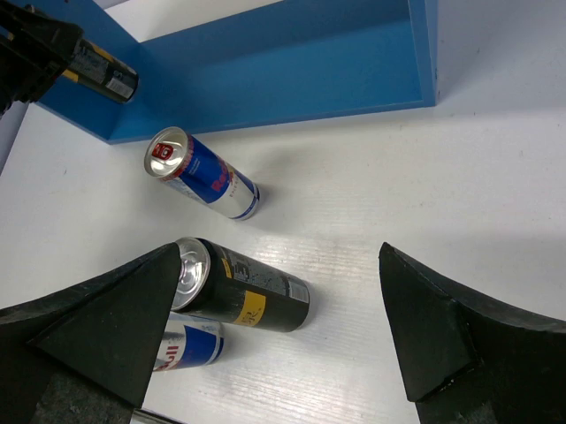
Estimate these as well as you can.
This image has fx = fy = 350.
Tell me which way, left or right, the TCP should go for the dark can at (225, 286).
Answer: left
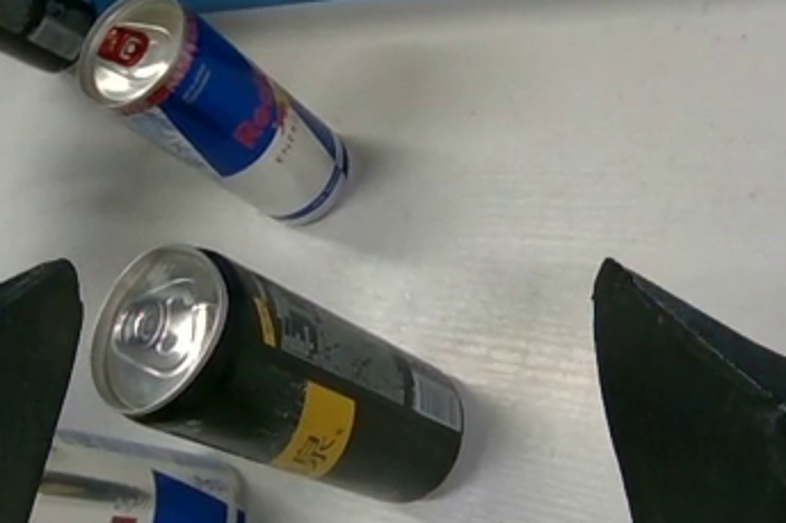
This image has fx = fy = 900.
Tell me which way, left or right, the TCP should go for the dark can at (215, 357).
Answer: left
